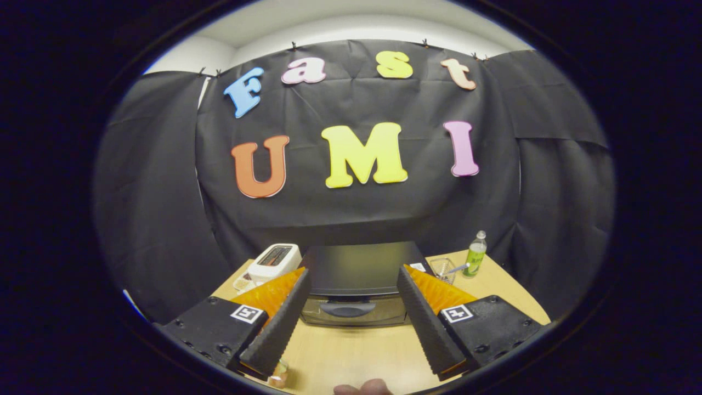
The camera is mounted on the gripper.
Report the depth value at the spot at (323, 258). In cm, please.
~43.4 cm

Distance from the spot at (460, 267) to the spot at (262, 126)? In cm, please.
~102.0 cm

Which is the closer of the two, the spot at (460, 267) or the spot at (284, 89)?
The spot at (460, 267)

